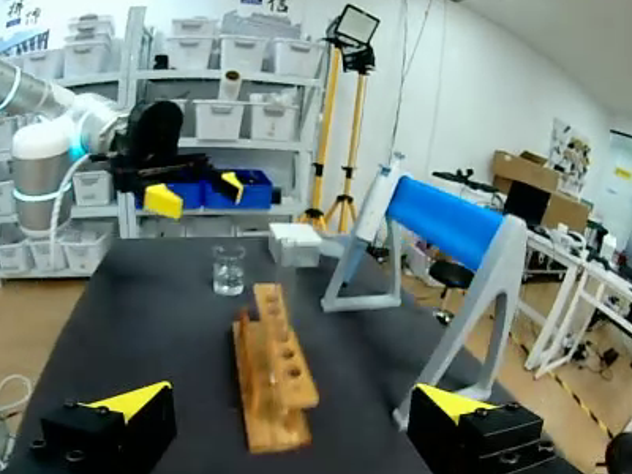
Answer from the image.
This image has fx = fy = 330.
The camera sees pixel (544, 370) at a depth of 153.1 cm.
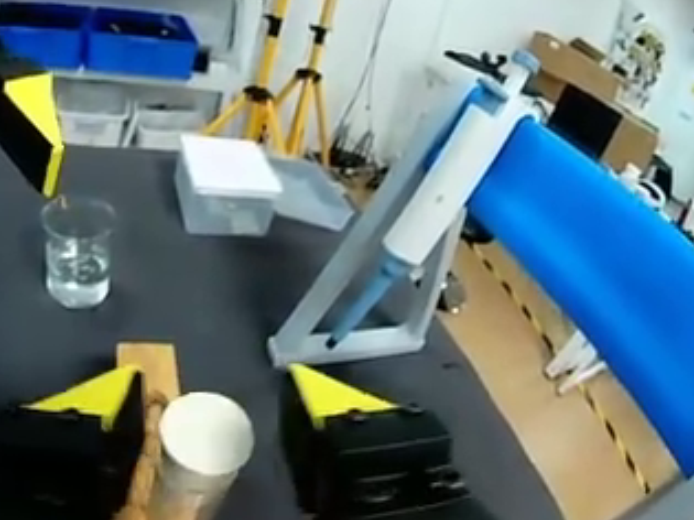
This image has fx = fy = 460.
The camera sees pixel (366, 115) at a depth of 271.8 cm.
